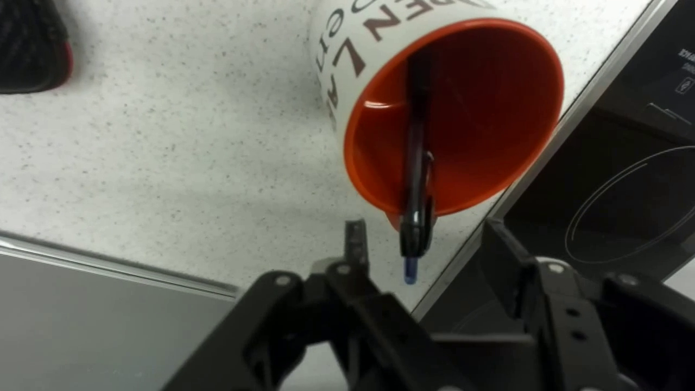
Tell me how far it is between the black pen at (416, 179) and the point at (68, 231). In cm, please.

23.2

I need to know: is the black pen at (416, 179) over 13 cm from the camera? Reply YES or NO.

YES

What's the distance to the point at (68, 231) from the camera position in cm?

25.8

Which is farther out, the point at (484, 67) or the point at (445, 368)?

point at (484, 67)

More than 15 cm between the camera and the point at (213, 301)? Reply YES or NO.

YES

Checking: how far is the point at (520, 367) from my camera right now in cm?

8.7

